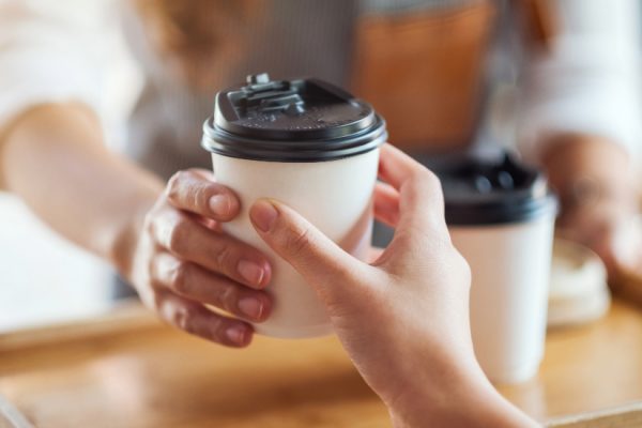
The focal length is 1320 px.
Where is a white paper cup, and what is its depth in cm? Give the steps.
Location: (299, 176)
Edges: (288, 81), (311, 336)
Apparent span = √((311 - 288)² + (336 - 81)²) = 256 px
Actual span ≈ 12.5 cm
Depth = focal length · actual span / apparent span = 1320 · 12.5 / 256 = 64.5 cm
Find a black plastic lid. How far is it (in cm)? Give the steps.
Location: (291, 121)
Edges: (205, 121), (383, 123)
Apparent span = √((383 - 205)² + (123 - 121)²) = 178 px
Actual span ≈ 8.6 cm
Depth = focal length · actual span / apparent span = 1320 · 8.6 / 178 = 63.8 cm
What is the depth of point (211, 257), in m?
0.68
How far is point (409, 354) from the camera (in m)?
0.61
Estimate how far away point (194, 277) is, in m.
0.71
